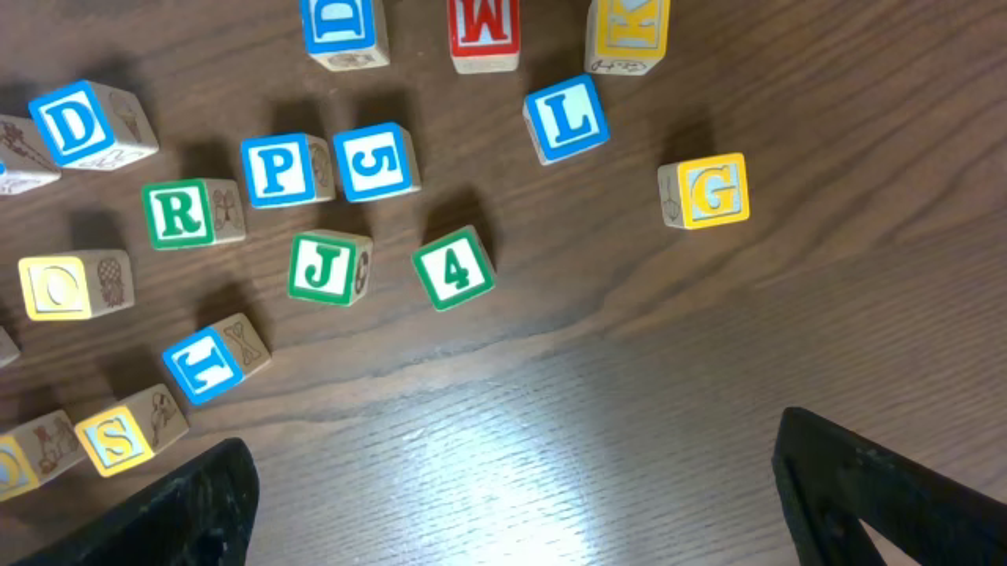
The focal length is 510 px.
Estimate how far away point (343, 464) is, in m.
0.281
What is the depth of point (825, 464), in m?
0.080
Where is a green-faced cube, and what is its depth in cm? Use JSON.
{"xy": [331, 253], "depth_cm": 23.2}
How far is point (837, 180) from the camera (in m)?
0.256
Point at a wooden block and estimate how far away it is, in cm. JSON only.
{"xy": [79, 282], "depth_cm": 23.5}
